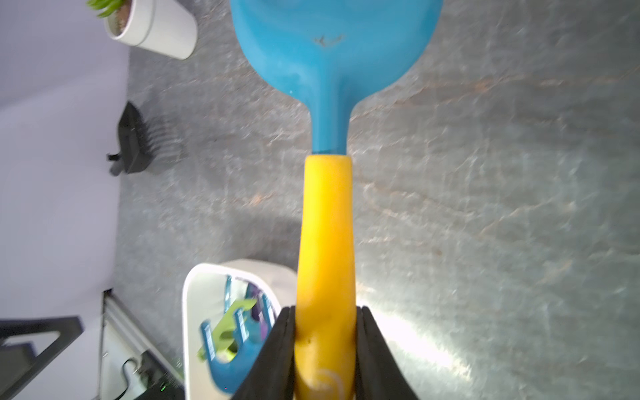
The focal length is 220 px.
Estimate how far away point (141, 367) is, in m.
0.47
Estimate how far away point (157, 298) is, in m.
0.45
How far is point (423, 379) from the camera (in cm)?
21.4
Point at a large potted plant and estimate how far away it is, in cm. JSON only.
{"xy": [156, 25], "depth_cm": 30.6}
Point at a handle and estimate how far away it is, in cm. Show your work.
Pixel: (325, 303)
Opposite edges: (297, 277), (354, 277)
Span in the image = 354 − 297 = 57 px
Physical span ≈ 1.7 cm
Distance from the camera = focal length × physical span ÷ span in the image = 220 × 1.7 ÷ 57 = 6.6 cm
